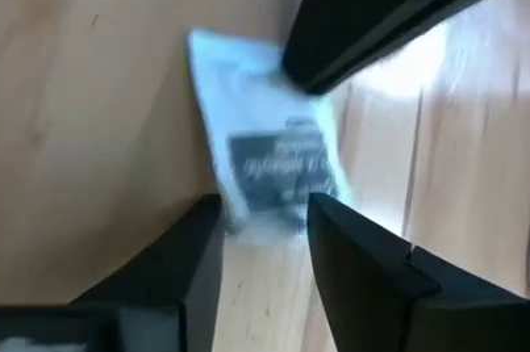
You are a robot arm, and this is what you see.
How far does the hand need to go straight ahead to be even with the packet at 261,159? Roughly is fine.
About 1 centimetre
